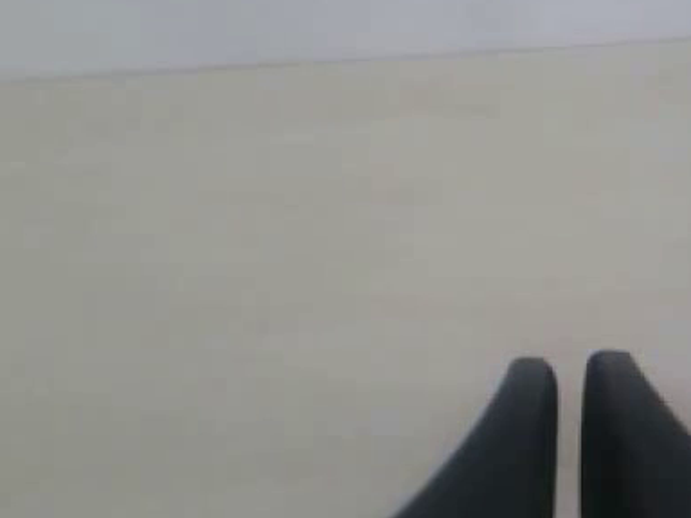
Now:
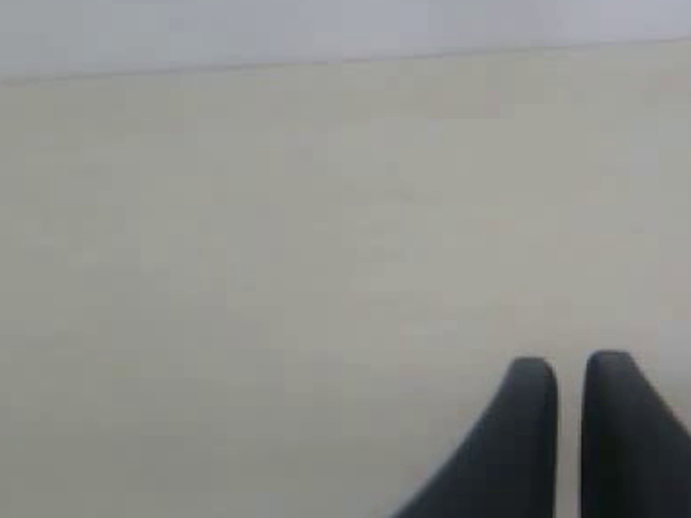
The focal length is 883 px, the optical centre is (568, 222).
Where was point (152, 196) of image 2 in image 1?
[152, 204]
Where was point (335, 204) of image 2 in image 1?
[334, 209]
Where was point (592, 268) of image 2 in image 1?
[589, 271]
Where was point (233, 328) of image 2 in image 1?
[234, 333]
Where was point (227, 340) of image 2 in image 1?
[229, 345]
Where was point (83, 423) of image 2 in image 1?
[87, 428]
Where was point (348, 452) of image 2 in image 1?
[349, 454]
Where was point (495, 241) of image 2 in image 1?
[493, 245]
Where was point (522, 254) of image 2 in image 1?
[520, 257]
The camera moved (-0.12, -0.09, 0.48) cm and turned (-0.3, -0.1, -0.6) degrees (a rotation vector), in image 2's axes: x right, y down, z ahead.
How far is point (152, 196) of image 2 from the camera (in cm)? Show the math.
Same point in image 1: (152, 204)
Lens distortion: small
Without the rotation = (152, 204) rotated by (0.3, 0.1, 0.6) degrees = (154, 195)
Parallax in x = 154 - 152 = 2 px, too small to triangulate
Estimated depth ≈ 50.2 cm
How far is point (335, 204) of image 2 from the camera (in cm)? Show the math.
Same point in image 1: (334, 209)
Lens distortion: small
Without the rotation = (334, 209) rotated by (0.3, 0.1, 0.6) degrees = (336, 202)
Parallax in y = 202 - 204 = -2 px, too small to triangulate
Estimated depth ≈ 48.6 cm
